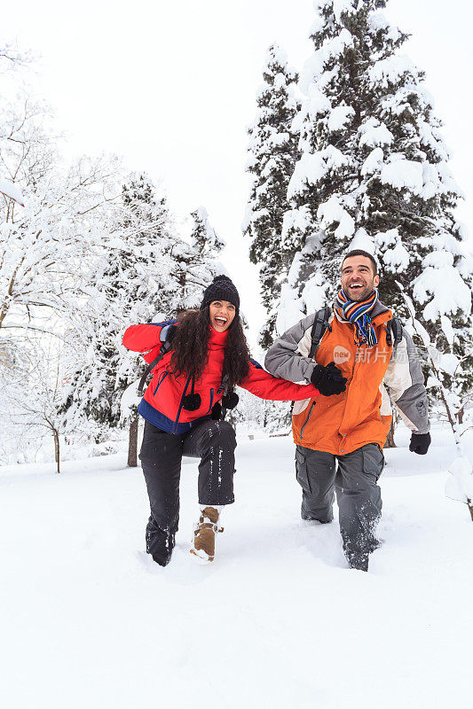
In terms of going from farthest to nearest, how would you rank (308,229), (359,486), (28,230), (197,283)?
(197,283) > (308,229) > (28,230) > (359,486)

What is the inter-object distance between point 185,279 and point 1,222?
5.59 metres

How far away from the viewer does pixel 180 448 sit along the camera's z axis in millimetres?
2982

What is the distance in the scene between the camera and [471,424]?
2977 mm

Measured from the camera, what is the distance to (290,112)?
484 inches

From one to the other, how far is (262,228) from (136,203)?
11.5 ft

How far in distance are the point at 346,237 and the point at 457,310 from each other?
274 cm

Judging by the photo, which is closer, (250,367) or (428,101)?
(250,367)

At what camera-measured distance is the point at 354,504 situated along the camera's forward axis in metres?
2.68

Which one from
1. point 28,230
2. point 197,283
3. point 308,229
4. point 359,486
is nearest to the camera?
point 359,486

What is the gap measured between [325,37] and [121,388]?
36.6 feet

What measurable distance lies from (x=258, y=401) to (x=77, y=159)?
3476cm

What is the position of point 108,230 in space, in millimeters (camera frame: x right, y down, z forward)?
(-2882, -2792, 9258)

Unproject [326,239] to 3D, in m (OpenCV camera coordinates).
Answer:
(2.17, -2.78, 9.95)

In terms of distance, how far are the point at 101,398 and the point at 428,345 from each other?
1175cm

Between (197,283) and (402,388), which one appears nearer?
(402,388)

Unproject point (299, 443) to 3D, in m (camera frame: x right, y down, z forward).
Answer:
(0.47, 0.67, 3.09)

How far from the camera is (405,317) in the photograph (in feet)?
28.2

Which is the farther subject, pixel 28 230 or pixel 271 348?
pixel 28 230

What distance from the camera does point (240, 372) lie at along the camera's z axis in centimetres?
299

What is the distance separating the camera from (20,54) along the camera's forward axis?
754 centimetres

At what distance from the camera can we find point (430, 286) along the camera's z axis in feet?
27.2

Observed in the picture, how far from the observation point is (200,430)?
9.35 ft
